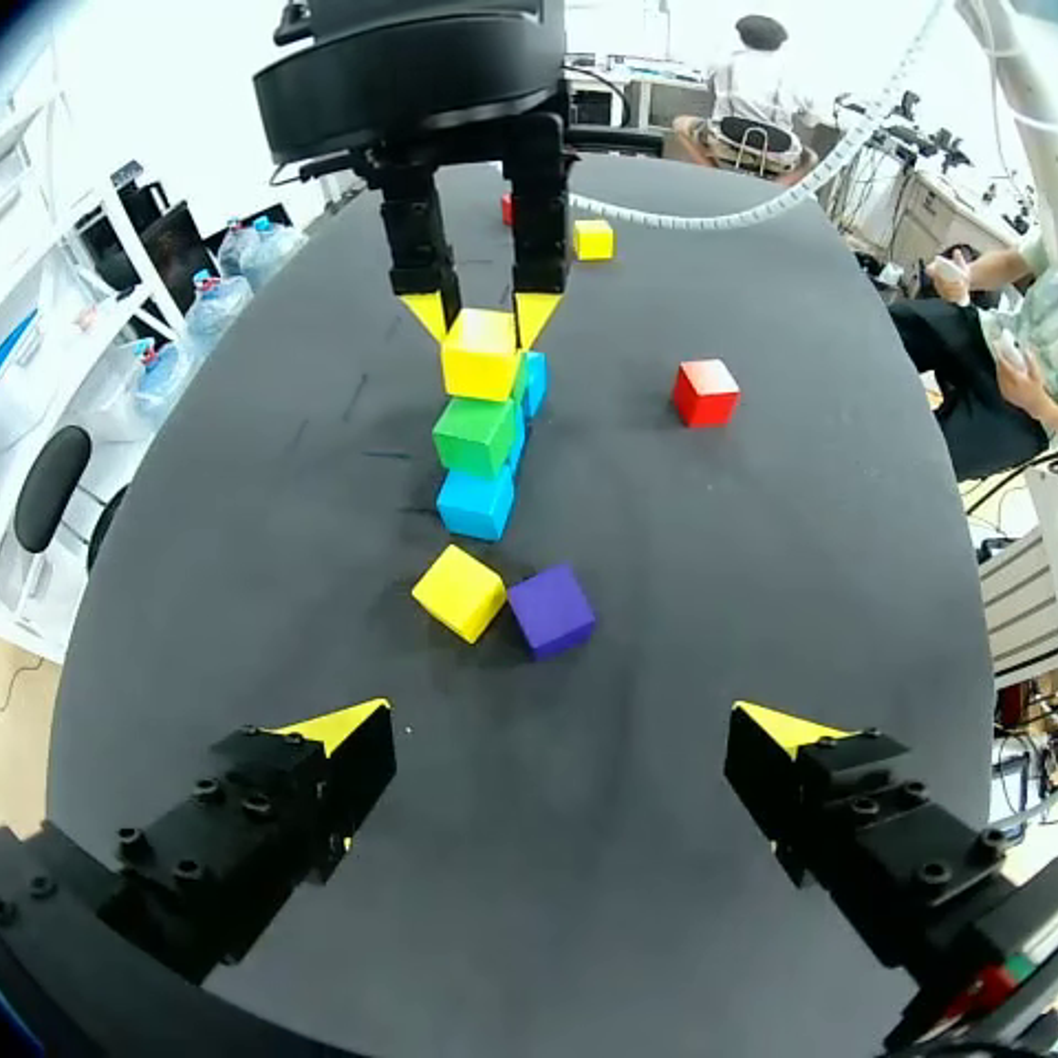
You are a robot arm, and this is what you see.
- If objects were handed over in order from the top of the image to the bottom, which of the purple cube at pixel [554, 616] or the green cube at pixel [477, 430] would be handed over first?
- the green cube
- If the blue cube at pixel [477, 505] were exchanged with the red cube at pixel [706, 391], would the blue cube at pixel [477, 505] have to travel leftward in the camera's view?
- no
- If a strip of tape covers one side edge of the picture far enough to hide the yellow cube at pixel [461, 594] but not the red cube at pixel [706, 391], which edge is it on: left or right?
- left
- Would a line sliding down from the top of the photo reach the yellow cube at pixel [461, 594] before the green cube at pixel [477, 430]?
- no
